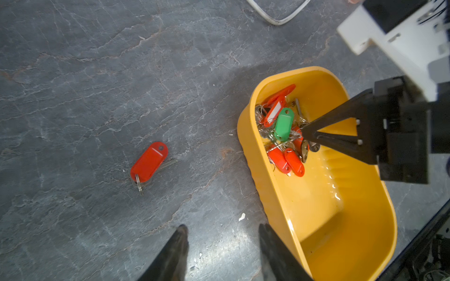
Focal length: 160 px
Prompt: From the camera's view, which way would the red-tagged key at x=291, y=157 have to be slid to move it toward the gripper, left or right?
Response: Left

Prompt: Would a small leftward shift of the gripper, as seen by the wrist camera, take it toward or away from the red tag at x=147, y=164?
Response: Toward

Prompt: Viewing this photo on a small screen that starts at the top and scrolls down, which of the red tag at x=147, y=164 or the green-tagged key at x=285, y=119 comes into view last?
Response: The red tag

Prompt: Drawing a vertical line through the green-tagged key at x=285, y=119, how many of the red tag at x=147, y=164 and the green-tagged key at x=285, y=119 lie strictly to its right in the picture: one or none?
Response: None

